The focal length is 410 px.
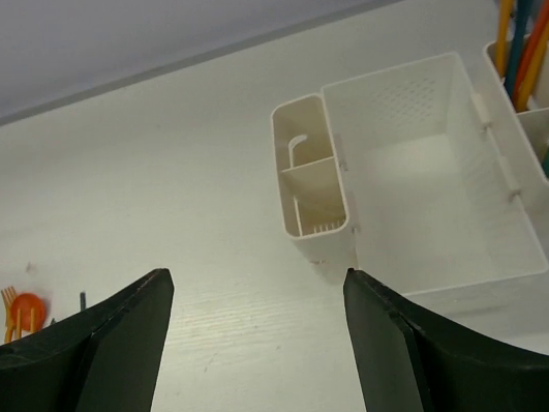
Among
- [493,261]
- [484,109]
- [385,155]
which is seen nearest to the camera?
[484,109]

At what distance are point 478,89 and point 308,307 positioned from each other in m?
0.235

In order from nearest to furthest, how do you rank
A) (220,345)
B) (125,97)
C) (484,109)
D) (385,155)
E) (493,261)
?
(484,109) < (493,261) < (220,345) < (385,155) < (125,97)

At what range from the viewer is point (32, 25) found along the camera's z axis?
521 mm

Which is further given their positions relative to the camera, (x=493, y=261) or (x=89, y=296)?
(x=89, y=296)

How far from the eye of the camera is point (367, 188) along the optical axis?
42.5 centimetres

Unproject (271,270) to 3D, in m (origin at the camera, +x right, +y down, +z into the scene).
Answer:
(-0.003, 0.066, 0.414)

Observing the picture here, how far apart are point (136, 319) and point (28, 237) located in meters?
0.493

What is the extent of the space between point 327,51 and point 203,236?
280 mm

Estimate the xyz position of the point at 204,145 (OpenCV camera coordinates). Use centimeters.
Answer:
(-8.7, -7.5, 50.6)

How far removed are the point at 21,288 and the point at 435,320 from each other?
0.525 m

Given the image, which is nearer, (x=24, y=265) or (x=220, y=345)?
(x=220, y=345)

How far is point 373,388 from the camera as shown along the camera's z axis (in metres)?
0.111

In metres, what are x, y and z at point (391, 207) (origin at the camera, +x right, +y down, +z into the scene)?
(0.116, 0.002, 0.410)

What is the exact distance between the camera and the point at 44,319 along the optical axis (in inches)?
17.80

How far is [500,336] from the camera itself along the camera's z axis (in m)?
0.342

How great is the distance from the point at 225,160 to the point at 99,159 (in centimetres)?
18.4

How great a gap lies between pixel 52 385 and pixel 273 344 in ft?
1.102

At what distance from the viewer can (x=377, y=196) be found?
1.375ft

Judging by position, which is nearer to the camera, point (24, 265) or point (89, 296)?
point (89, 296)

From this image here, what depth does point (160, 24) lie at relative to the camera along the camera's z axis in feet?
1.798

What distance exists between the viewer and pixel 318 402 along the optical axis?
13.82 inches

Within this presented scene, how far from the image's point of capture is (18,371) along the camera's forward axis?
5.5cm
